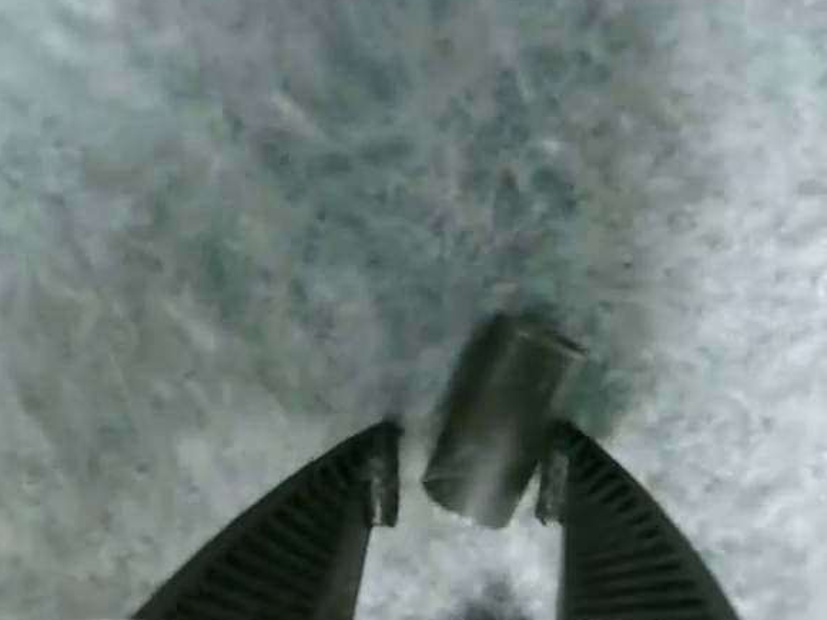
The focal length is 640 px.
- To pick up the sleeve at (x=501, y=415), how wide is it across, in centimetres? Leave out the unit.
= 2.0
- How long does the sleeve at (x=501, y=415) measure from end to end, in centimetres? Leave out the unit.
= 3.9
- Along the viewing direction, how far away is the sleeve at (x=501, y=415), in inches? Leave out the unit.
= 4.5
